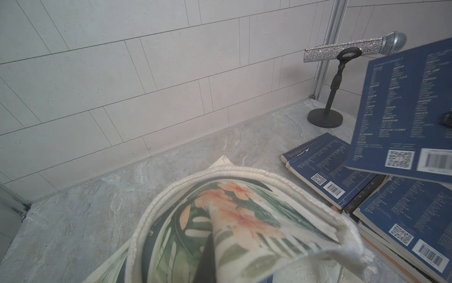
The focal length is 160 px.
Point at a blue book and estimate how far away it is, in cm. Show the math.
Location: (402, 138)
Endpoints: (399, 52), (399, 176)
Size in the image = 176 − 52 = 124 px
True size ≈ 21.3 cm
Distance from the camera = focal length × true size ÷ size in the image = 160 × 21.3 ÷ 124 = 27.5 cm
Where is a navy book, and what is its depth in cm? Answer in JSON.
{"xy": [320, 169], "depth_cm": 40.2}
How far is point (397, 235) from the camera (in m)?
0.271
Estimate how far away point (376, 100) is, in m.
0.306
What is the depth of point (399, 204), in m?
0.307
